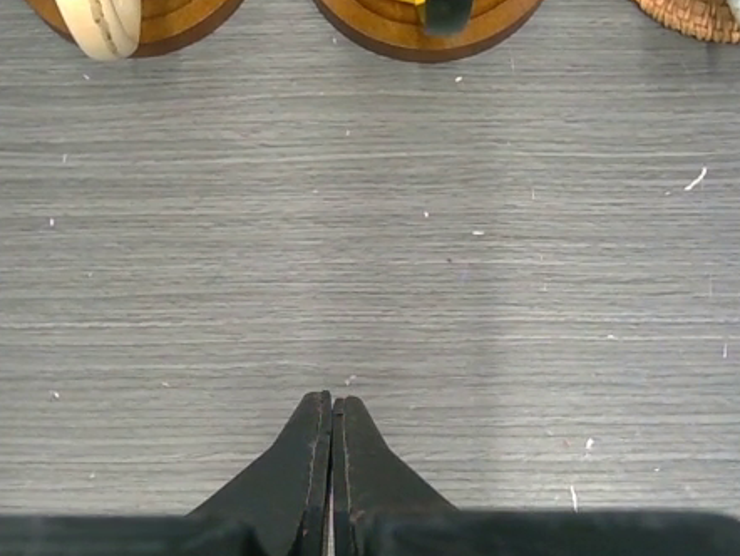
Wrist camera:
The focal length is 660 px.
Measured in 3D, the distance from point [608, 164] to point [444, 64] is 7.7 cm.
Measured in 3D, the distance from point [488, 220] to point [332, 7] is 10.5 cm.
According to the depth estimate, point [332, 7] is 27.0 cm from the camera.
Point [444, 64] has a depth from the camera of 27.6 cm.
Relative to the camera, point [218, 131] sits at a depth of 27.2 cm.
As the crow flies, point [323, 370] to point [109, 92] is 14.7 cm.
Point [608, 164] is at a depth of 26.8 cm.
